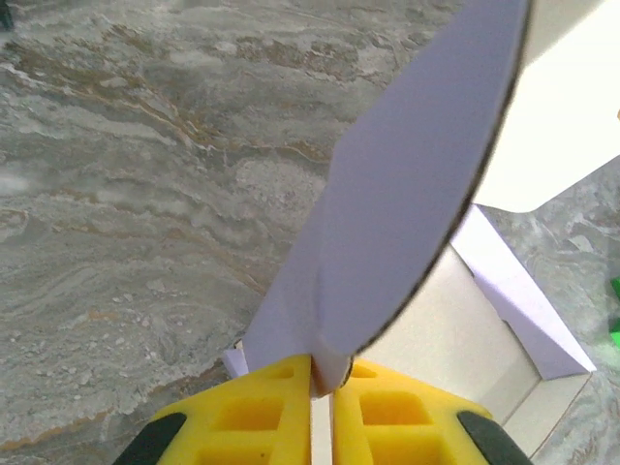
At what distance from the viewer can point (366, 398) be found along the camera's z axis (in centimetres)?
6.9

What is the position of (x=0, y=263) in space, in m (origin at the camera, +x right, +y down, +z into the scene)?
(-0.163, 0.016, 0.195)

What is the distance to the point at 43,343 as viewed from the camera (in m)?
0.19

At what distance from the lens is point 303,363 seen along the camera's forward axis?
0.08 m

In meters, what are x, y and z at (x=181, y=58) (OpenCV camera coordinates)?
(-0.100, -0.131, 0.282)

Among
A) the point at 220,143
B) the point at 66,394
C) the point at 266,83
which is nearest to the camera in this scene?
the point at 66,394

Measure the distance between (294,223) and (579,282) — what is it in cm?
30.5

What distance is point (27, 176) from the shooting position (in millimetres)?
214

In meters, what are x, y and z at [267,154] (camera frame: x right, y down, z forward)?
(-0.035, -0.059, 0.284)

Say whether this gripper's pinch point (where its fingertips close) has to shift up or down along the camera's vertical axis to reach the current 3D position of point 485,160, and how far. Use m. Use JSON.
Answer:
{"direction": "up", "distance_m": 0.045}

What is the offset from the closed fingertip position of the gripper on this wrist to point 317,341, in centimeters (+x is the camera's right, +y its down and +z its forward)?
(-0.1, -1.2, -1.1)

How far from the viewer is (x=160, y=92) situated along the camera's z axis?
266mm

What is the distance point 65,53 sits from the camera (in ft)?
0.81

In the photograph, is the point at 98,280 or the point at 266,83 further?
the point at 266,83

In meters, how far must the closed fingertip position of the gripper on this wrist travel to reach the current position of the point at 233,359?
0.14

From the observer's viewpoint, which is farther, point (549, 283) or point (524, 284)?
point (549, 283)

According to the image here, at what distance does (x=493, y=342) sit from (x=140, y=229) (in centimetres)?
25.7

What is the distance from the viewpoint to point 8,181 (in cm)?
20.9

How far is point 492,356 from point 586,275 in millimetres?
192

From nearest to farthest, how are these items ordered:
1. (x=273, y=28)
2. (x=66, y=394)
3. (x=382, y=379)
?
1. (x=382, y=379)
2. (x=66, y=394)
3. (x=273, y=28)

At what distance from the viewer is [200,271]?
23.4 cm

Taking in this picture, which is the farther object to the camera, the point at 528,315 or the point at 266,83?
the point at 266,83

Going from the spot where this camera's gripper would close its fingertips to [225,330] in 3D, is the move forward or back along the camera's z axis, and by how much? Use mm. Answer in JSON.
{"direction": "forward", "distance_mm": 135}

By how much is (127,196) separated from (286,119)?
0.13 meters

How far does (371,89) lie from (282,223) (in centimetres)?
17.2

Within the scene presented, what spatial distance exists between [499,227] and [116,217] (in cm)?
32.2

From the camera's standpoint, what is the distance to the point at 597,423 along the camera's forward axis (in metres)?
0.32
